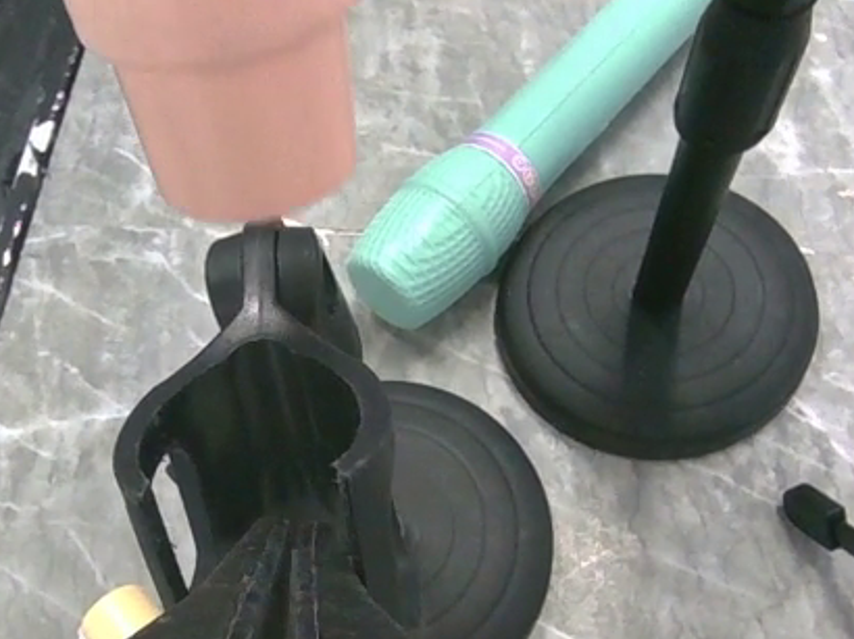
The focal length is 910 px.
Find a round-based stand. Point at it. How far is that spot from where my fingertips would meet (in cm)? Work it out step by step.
Where the fingertips would meet: pixel (287, 549), depth: about 14.9 cm
Round-based stand: pixel (652, 386), depth: about 30.5 cm
Forward = object depth - fingertip depth = 30.5 - 14.9 = 15.6 cm
Right of the fingertips: about 11.7 cm
Down from the fingertips: about -3.5 cm
Distance = sqrt(forward^2 + right^2 + down^2) = sqrt(15.6^2 + 11.7^2 + (-3.5)^2) = 19.8 cm
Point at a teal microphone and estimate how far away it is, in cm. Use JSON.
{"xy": [444, 229], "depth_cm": 30.9}
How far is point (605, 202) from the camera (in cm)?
33.3
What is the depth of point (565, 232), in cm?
33.0
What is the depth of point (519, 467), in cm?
30.5
